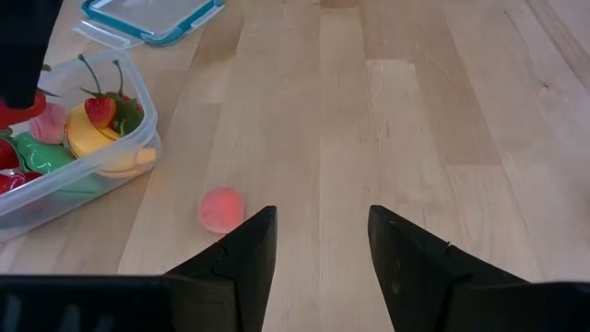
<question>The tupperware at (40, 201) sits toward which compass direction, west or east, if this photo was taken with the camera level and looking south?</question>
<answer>east</answer>
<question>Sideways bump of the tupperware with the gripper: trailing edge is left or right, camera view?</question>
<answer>right</answer>
